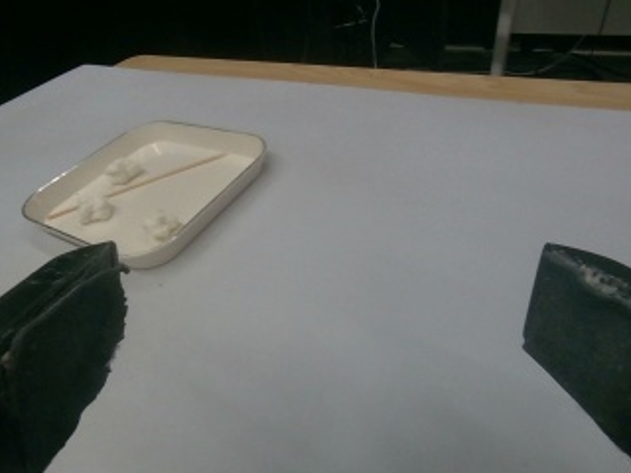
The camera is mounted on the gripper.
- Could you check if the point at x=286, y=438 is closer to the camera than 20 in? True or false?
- True
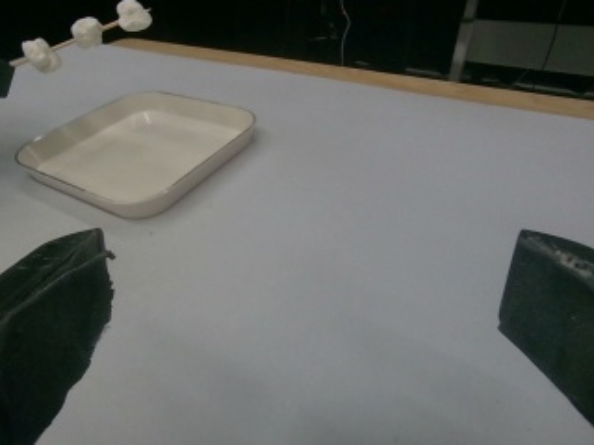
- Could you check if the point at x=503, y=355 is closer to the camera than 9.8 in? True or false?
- True
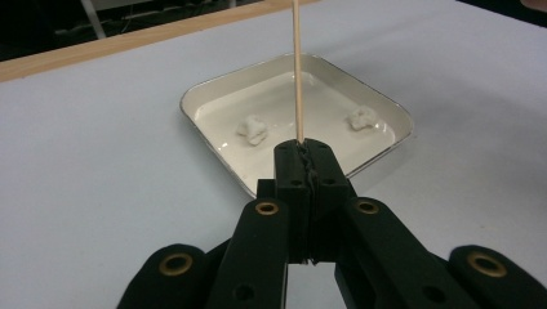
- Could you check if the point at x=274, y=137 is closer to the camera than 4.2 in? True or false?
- False
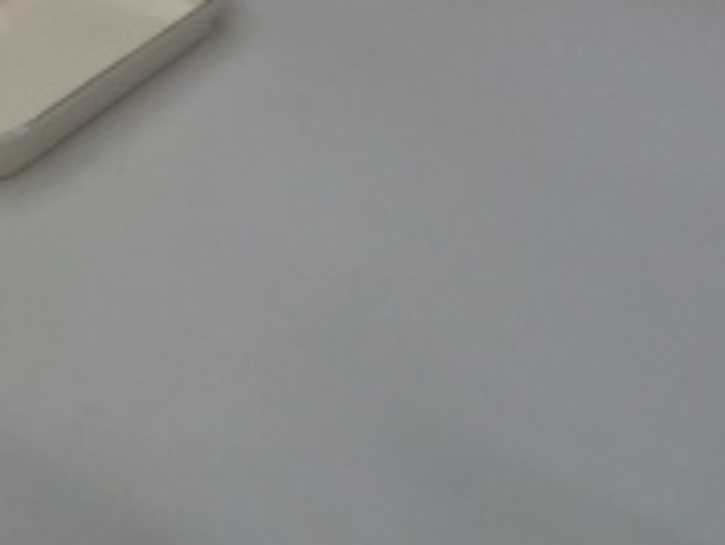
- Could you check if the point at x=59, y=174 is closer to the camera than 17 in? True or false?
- True
